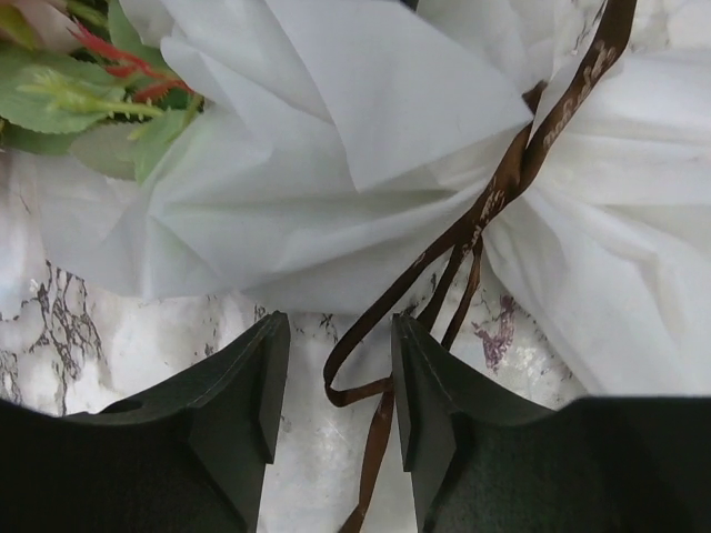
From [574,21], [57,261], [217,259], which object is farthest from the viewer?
[57,261]

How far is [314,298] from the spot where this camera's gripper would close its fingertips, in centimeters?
1.9

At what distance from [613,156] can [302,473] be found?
0.152 metres

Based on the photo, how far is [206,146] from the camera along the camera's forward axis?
4.42 inches

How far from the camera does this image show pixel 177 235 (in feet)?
0.385

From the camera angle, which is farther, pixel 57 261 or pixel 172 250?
pixel 57 261

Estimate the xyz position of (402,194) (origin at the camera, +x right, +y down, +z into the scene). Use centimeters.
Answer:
(1.2, -2.1, 11.8)

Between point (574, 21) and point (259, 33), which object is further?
point (574, 21)

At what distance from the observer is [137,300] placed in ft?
0.557

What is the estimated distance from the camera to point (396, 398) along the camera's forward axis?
15.1cm

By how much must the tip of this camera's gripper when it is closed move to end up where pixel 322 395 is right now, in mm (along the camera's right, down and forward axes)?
(-7, 29, 18)

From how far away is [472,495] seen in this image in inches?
2.38

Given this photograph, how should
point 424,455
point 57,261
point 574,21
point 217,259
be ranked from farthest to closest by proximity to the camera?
point 57,261 → point 574,21 → point 217,259 → point 424,455

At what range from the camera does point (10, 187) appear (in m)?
0.169

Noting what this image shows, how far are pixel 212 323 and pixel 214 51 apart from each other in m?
0.101

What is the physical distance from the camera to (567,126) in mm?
112

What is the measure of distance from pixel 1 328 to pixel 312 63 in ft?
0.564

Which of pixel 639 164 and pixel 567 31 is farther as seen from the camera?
pixel 567 31

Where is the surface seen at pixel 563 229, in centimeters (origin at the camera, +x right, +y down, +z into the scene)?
(5.3, -1.1, 11.1)

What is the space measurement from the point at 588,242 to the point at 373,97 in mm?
66

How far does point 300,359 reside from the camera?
16.6 centimetres

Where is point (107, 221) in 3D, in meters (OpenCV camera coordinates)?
(-0.097, -0.019, 0.167)

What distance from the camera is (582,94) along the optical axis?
0.343 feet

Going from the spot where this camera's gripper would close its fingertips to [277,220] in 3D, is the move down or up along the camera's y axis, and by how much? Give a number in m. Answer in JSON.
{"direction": "up", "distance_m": 0.033}

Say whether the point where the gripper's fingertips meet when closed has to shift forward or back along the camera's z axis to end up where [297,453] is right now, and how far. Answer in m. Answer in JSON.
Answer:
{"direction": "forward", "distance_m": 0.021}

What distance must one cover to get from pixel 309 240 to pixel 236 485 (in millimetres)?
61

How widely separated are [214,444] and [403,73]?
8.4 centimetres
